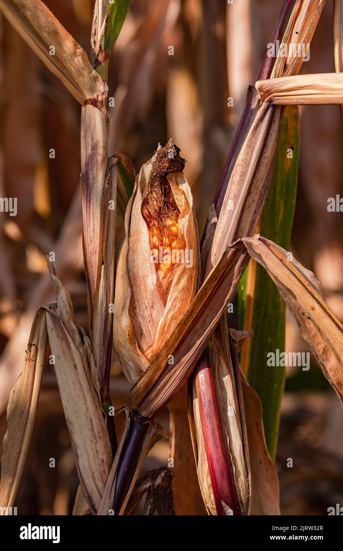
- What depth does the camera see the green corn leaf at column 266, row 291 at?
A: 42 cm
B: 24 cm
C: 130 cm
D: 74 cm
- D
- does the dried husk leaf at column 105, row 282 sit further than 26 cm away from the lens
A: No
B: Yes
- B
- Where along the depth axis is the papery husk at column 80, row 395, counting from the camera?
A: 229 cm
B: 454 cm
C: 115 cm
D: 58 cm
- D
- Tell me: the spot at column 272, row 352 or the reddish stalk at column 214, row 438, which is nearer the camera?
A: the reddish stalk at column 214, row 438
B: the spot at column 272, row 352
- A
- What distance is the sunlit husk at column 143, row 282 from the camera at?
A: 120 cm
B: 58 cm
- B
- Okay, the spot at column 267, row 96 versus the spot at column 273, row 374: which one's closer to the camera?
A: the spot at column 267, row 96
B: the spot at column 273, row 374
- A
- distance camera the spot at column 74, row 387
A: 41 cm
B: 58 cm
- B
